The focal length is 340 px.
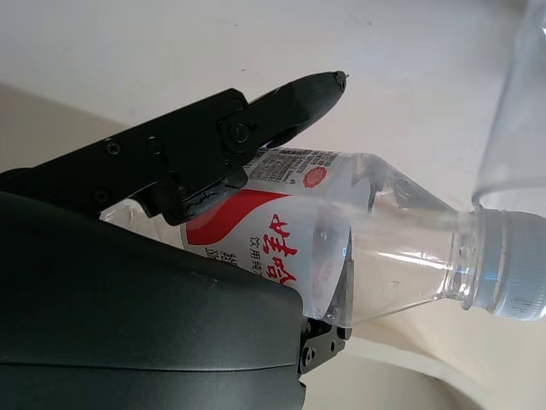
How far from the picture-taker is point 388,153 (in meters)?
0.31

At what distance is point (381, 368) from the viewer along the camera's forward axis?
1.706 feet

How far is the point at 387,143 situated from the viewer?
0.30m

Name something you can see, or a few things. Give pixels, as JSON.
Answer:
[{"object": "bottle", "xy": [341, 248]}]

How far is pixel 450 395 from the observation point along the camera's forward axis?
49.7cm

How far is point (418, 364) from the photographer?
18.18 inches

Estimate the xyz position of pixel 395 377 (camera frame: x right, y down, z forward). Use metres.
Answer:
(0.179, 0.265, 0.516)

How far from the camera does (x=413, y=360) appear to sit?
1.517ft

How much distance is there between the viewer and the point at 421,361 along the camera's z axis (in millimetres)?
462

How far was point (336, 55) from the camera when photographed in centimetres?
26.0
